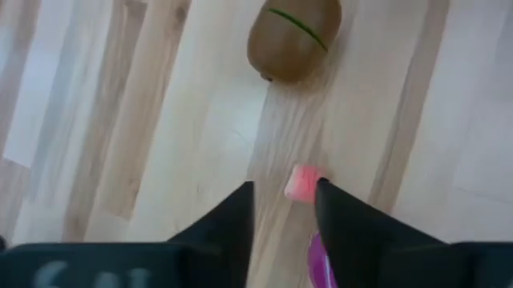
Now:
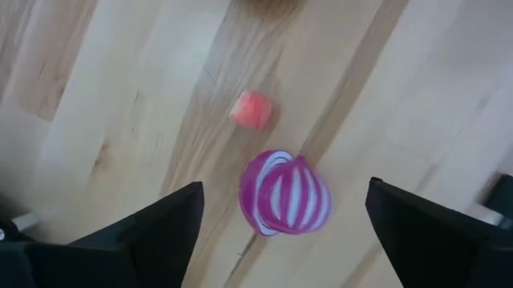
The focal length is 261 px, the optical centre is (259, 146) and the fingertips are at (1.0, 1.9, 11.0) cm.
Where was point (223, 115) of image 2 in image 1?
[278, 192]
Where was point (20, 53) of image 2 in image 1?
[105, 167]
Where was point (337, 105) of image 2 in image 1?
[392, 162]
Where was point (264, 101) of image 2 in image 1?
[316, 173]
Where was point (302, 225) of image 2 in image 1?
out of view
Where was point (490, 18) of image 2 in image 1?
out of view
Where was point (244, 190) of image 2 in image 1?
[314, 270]
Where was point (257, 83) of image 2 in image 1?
[306, 156]
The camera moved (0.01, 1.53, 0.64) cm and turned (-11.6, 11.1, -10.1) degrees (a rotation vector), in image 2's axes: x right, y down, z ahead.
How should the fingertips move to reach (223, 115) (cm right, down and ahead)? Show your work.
Same point in image 1: (278, 192)
Lens distortion: small
Corrected for the turn = (278, 192) rotated by (11.6, -11.1, 10.1) degrees = (224, 137)
Shift in y = 137 - 115 = 22 px
Pixels from centre = 137 - 146 = -9 px
Depth = (focal length * move down - pixels from centre * move ahead) / shift = (261 * 1.53 - (-9) * 0.64) / 22 = (399.33 - (-5.76)) / 22 = 405.09 / 22 = 18.4 cm
Right of the camera = (x - centre x) * depth / focal length = (223 - 259) * 18.4 / 261 = -2.5 cm
Down from the camera = (y - centre y) * depth / focal length = (115 - 146) * 18.4 / 261 = -2.2 cm
Offset = (right, down, depth) - fingertips = (-2.5, -2.2, 18.4) - (1.0, 1.9, 11.0) = (-3.5, -4.1, 7.4) cm
Would closing now pinch that exact spot? no
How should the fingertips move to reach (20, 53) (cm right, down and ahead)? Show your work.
Same point in image 1: (105, 167)
Lens distortion: small
Corrected for the turn = (105, 167) rotated by (11.6, -11.1, 10.1) degrees = (27, 76)
Shift in y = 76 - 53 = 23 px
Pixels from centre = 76 - 146 = -70 px
Depth = (focal length * move down - pixels from centre * move ahead) / shift = (261 * 1.53 - (-70) * 0.64) / 23 = (399.33 - (-44.8)) / 23 = 444.13 / 23 = 19.3 cm
Right of the camera ≈ -17.9 cm
Down from the camera ≈ -7.0 cm
Offset = (right, down, depth) - fingertips = (-17.9, -7.0, 19.3) - (1.0, 1.9, 11.0) = (-18.9, -8.9, 8.3) cm
Would closing now pinch that exact spot? no
